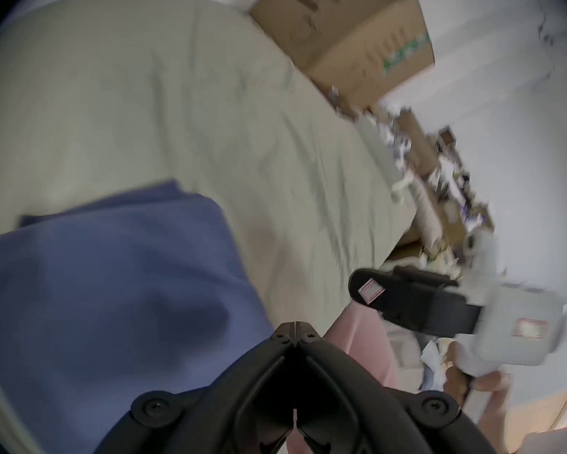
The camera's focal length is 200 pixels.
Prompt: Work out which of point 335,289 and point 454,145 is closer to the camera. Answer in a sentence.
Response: Point 335,289 is closer to the camera.

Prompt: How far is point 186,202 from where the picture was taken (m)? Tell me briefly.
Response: About 0.165 meters from the camera.

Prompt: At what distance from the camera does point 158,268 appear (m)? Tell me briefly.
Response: 0.136 meters or so.

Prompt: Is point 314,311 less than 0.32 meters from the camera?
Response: Yes

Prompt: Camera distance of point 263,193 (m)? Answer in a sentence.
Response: It's 0.247 meters away.

